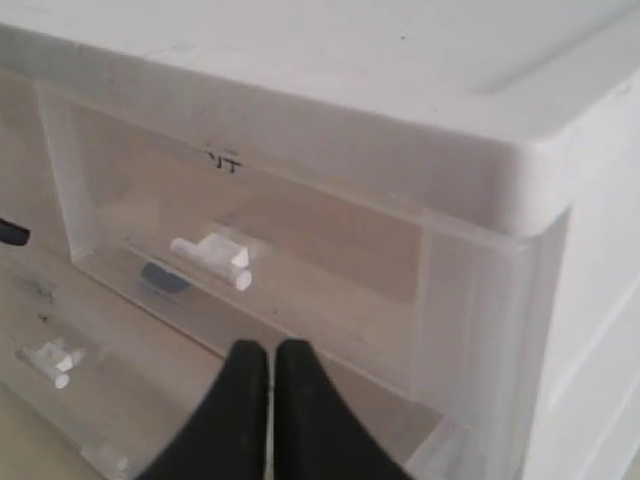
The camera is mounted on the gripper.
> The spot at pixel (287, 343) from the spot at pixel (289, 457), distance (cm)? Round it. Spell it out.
Three centimetres.
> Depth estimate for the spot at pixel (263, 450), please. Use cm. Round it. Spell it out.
Nine centimetres.
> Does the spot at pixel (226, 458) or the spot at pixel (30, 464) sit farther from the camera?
The spot at pixel (30, 464).
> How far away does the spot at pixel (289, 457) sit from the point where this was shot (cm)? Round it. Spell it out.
Nine centimetres.
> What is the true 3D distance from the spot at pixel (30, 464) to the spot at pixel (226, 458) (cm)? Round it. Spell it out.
Thirty centimetres.
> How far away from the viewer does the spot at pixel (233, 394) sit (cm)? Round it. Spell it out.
Nine centimetres.
